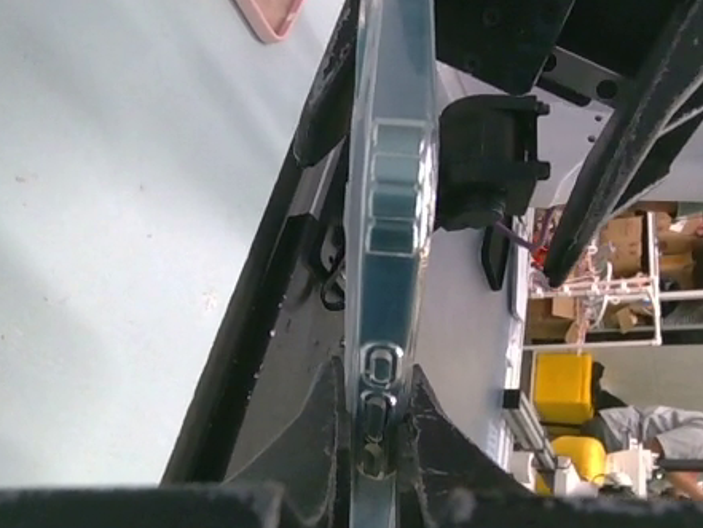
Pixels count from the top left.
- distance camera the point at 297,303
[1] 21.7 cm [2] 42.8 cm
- [2] 42.8 cm
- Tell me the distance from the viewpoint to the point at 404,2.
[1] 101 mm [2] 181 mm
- [1] 101 mm
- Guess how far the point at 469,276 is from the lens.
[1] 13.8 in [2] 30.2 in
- [2] 30.2 in
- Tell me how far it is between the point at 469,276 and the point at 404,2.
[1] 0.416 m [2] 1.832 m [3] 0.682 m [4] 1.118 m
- [3] 0.682 m
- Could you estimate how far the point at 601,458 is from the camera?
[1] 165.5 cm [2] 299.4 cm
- [1] 165.5 cm
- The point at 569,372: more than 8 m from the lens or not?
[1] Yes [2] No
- [2] No
